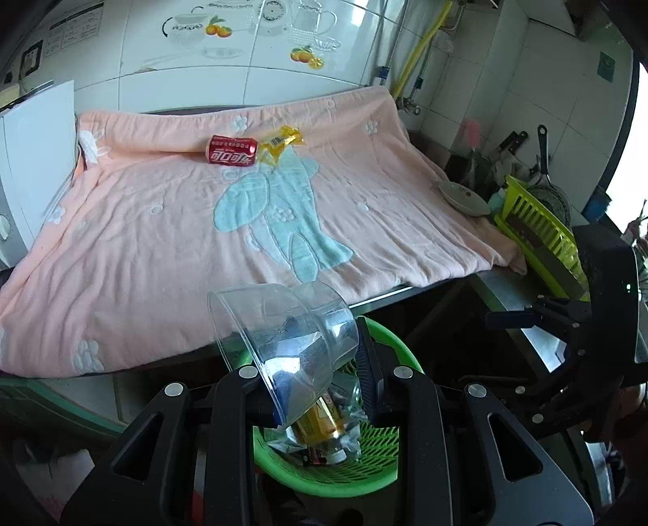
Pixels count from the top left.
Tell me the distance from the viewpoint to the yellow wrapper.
approximately 50.4 centimeters

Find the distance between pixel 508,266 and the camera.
approximately 50.5 centimeters

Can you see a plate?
yes

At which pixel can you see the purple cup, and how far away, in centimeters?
I don't see a purple cup.

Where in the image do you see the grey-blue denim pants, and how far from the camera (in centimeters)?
I don't see the grey-blue denim pants anywhere in the frame.

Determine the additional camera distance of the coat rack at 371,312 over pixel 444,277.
I don't see a coat rack.

